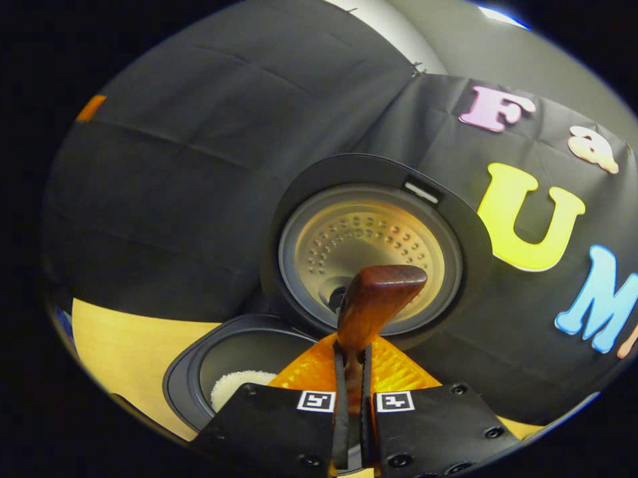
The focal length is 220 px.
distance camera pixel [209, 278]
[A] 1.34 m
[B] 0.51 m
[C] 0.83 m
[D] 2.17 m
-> [C] 0.83 m
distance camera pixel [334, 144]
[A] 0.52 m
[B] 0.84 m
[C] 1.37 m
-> [B] 0.84 m
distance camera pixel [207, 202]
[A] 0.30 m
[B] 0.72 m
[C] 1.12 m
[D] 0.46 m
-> [B] 0.72 m
